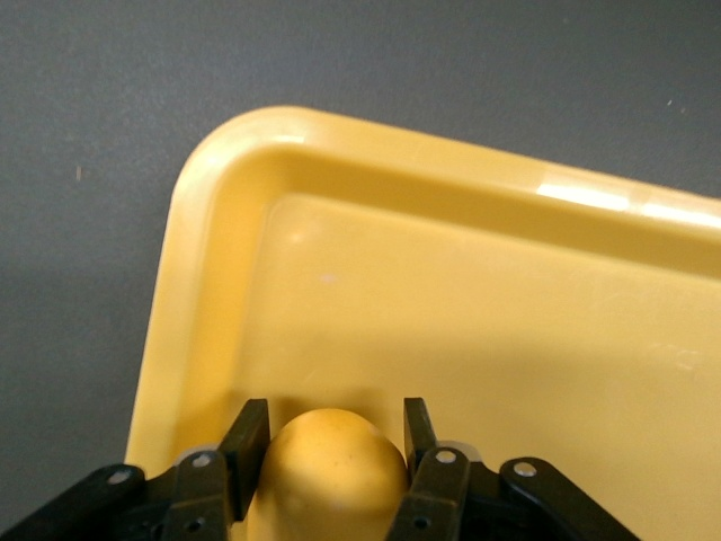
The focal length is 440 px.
the spot at pixel (x=133, y=140) → the yellow-tan potato located at (x=336, y=464) length - 0.14 meters
the spot at pixel (x=170, y=480) camera depth - 0.11 meters
camera-to-spot at pixel (x=694, y=103) distance - 0.18 meters
camera depth of the spot at pixel (x=68, y=364) - 0.17 meters
